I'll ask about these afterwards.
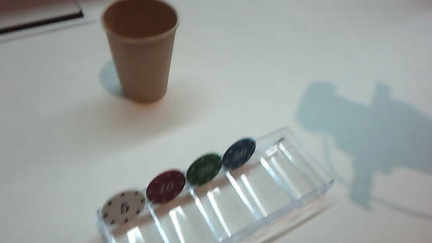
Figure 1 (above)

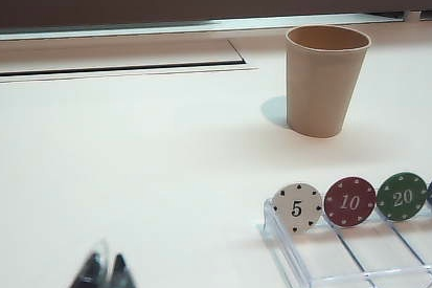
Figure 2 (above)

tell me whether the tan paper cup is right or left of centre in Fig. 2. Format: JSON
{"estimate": "right"}

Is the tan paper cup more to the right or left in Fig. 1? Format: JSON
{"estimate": "left"}

